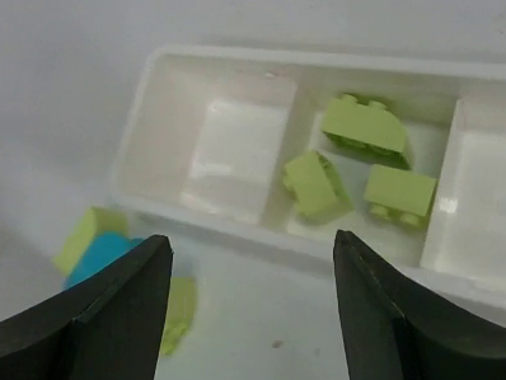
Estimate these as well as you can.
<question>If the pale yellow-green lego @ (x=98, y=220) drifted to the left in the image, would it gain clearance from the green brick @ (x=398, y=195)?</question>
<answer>yes</answer>
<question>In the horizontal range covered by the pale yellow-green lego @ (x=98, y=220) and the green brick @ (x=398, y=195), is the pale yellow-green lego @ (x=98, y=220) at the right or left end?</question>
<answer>left</answer>
